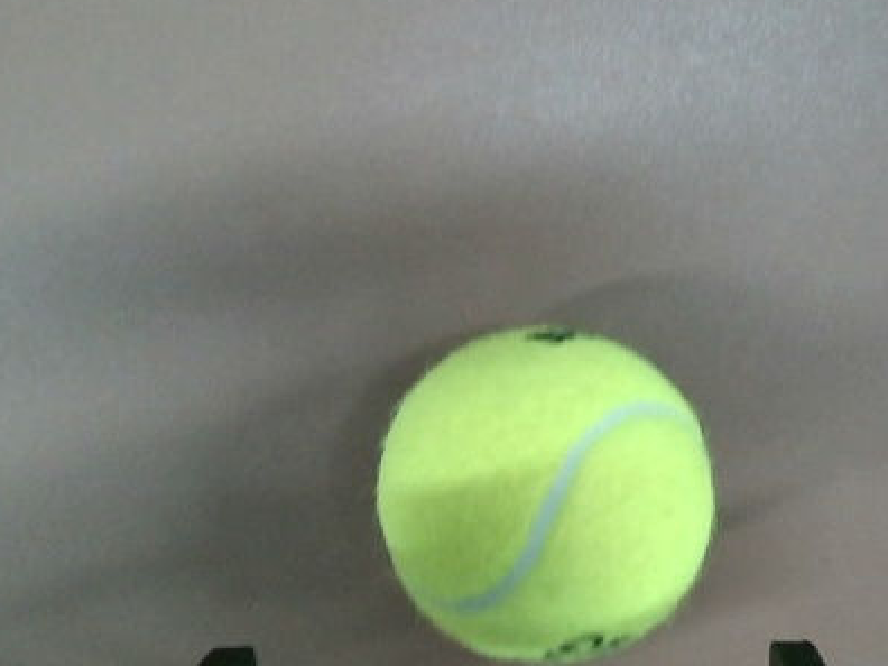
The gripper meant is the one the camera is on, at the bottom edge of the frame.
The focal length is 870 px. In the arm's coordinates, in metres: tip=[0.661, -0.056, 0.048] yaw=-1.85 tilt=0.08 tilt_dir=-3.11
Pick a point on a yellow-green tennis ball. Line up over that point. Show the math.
Yellow-green tennis ball: pixel (546, 472)
Where the gripper would land: (515, 655)
Offset right in the picture ≈ 0.006 m
Offset up in the picture ≈ 0.037 m
Picture right, in the arm's axes = (cos(yaw), sin(yaw)) = (cos(-1.85), sin(-1.85)) = (-0.276, -0.961)
Picture up, in the arm's axes = (-sin(yaw), cos(yaw)) = (0.961, -0.276)
Move = offset right × picture right + offset up × picture up = 0.006 × (-0.276, -0.961) + 0.037 × (0.961, -0.276) = (0.034, -0.016) m
Target = tip + move = (0.661, -0.056) + (0.034, -0.016) = (0.695, -0.072) m
Length of the move = √(0.034² + (-0.016)²) = 0.038 m
Lined up to begin with (within 0.02 m)? 0.038 ≥ 0.02, so no
